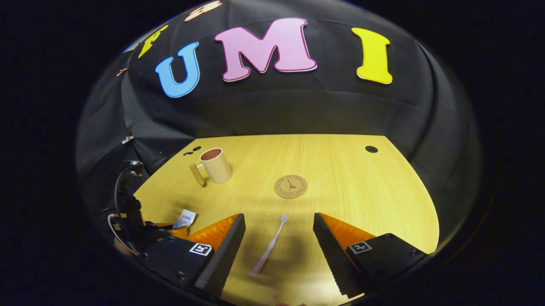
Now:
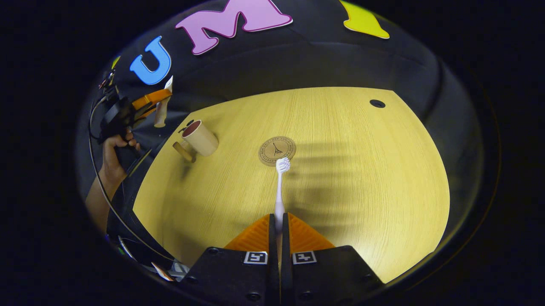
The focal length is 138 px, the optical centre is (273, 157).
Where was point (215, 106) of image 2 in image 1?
[225, 137]
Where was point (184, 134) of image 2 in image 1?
[202, 158]
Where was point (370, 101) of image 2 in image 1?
[365, 147]
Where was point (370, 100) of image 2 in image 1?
[365, 146]
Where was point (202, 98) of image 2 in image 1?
[215, 127]
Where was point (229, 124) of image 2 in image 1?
[242, 157]
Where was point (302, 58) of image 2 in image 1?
[315, 107]
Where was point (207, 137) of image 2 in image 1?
[224, 165]
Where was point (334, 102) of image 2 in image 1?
[337, 148]
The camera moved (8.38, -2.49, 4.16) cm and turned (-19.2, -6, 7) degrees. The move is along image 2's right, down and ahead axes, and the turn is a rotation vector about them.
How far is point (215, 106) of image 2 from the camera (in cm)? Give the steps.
In image 1: (225, 137)
Lens distortion: too large to triangulate
Depth ≈ 63.3 cm
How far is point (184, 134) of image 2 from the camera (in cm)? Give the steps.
In image 1: (202, 158)
Lens distortion: too large to triangulate
Depth ≈ 34.0 cm
